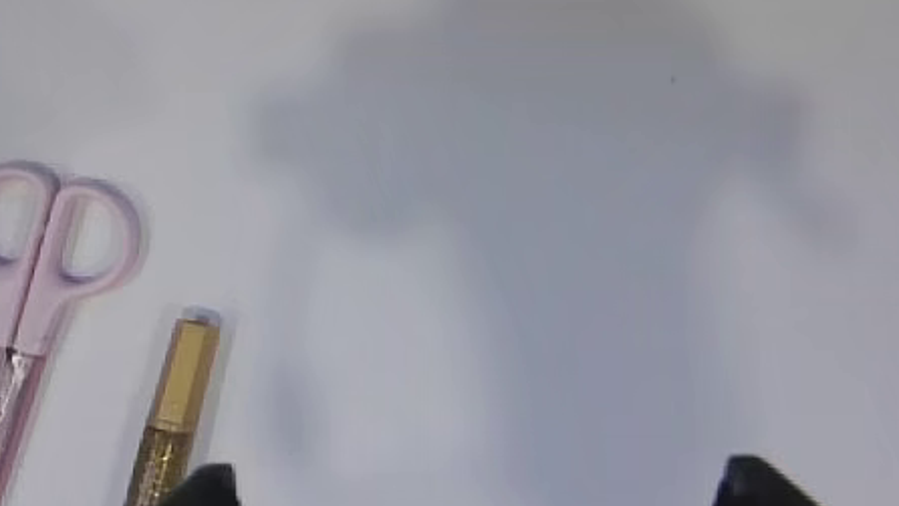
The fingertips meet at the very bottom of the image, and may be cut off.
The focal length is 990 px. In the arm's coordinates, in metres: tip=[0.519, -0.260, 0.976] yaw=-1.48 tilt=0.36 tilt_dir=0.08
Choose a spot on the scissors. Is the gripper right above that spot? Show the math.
Scissors: pixel (31, 289)
Going straight down, the gripper lands at: (458, 321)
Offset right in the image ≈ -0.129 m
Offset up in the image ≈ 0.011 m
Image right, in the arm's axes = (cos(yaw), sin(yaw)) = (cos(-1.48), sin(-1.48)) = (0.091, -0.996)
Image up, in the arm's axes = (-sin(yaw), cos(yaw)) = (0.996, 0.091)
Move = offset right × image right + offset up × image up = -0.129 × (0.091, -0.996) + 0.011 × (0.996, 0.091) = (-0.001, 0.129) m
New position = tip + move = (0.519, -0.260) + (-0.001, 0.129) = (0.518, -0.131) m
Distance to move = √((-0.001)² + 0.129²) = 0.129 m
Lined up (within 0.02 m)? 0.129 ≥ 0.02, so no
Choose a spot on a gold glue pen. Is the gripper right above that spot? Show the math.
Gold glue pen: pixel (192, 347)
Going straight down, the gripper lands at: (458, 321)
Offset right in the image ≈ -0.079 m
Offset up in the image ≈ -0.006 m
Image right, in the arm's axes = (cos(yaw), sin(yaw)) = (cos(-1.48), sin(-1.48)) = (0.091, -0.996)
Image up, in the arm's axes = (-sin(yaw), cos(yaw)) = (0.996, 0.091)
Move = offset right × image right + offset up × image up = -0.079 × (0.091, -0.996) + (-0.006) × (0.996, 0.091) = (-0.013, 0.078) m
New position = tip + move = (0.519, -0.260) + (-0.013, 0.078) = (0.506, -0.182) m
Distance to move = √((-0.013)² + 0.078²) = 0.079 m
Lined up (within 0.02 m)? 0.079 ≥ 0.02, so no
